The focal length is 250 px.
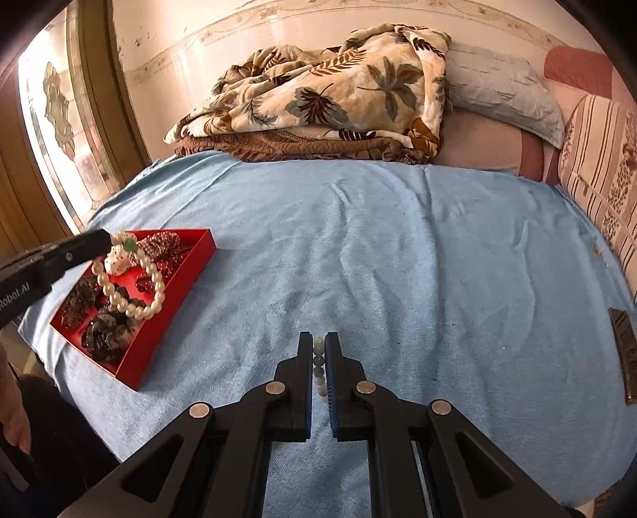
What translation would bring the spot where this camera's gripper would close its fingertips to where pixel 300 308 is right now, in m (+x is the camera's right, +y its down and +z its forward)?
(-0.015, -0.002, 0.121)

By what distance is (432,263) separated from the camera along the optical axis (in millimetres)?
266

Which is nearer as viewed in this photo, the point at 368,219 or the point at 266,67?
the point at 368,219

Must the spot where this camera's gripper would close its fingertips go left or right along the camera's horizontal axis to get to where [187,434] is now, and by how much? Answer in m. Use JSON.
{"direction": "left", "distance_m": 0.038}

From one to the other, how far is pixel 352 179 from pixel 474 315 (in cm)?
33.6

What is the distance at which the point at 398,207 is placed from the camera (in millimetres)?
365

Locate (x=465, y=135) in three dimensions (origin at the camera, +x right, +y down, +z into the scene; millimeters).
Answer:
(372, -343, 444)

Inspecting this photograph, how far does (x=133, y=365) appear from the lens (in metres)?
0.19

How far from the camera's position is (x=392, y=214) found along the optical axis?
1.159 ft

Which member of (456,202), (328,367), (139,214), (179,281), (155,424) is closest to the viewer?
(328,367)

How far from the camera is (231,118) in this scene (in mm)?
532

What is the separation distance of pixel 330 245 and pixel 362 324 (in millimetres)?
127

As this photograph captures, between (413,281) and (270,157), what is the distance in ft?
1.68

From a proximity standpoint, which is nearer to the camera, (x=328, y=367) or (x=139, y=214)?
(x=328, y=367)

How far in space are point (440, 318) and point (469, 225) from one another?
19.1 centimetres

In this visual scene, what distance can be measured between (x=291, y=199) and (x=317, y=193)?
0.05 metres

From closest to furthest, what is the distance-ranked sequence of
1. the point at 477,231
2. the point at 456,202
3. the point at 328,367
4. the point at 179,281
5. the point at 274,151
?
the point at 328,367 → the point at 179,281 → the point at 477,231 → the point at 456,202 → the point at 274,151

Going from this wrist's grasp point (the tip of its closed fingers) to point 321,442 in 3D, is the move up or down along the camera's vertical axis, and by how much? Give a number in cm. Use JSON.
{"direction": "down", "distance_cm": 8.9}

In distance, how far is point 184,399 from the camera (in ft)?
0.60

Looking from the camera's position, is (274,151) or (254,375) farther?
(274,151)

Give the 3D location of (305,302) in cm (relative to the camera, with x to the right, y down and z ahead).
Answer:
(-0.9, 2.9, 25.6)

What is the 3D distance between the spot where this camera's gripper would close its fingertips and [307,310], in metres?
0.12

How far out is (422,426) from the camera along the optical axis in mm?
62

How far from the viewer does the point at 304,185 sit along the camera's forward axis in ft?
1.48

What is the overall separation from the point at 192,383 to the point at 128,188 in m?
0.74

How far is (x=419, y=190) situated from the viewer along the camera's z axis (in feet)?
1.27

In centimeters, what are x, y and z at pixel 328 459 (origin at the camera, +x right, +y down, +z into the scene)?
(1.0, 13.6, 14.2)
